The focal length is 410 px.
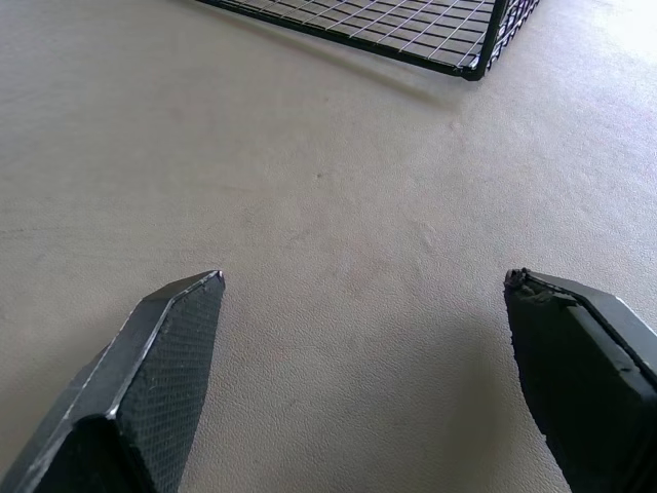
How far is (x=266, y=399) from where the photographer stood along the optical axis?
92mm

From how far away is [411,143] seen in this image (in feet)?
0.500

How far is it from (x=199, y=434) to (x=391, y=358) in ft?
0.154

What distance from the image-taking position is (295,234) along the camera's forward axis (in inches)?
4.84

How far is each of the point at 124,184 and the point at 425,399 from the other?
11.5 cm

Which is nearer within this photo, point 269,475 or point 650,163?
point 269,475

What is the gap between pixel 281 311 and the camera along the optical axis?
4.18 inches

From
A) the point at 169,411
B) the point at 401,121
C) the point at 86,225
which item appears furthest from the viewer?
the point at 401,121

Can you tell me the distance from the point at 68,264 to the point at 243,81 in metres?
0.109

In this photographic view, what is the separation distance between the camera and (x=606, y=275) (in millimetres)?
113

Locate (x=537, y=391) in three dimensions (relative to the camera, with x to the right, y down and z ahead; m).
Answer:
(0.042, 0.029, 0.078)

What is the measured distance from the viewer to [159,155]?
0.476ft

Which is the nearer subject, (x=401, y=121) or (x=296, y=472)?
(x=296, y=472)

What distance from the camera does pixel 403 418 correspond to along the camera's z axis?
8.9 centimetres

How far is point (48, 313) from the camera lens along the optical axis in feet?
0.340

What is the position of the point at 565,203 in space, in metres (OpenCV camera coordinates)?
(0.080, -0.014, 0.132)

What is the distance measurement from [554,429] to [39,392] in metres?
0.110

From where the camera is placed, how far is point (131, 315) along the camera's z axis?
0.228ft

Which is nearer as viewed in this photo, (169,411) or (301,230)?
(169,411)

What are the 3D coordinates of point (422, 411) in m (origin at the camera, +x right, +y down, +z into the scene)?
(0.022, 0.037, 0.090)

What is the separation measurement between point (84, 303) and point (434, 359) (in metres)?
0.092

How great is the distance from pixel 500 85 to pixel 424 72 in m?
0.035

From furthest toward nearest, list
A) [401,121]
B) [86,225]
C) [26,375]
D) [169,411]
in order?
[401,121], [86,225], [26,375], [169,411]
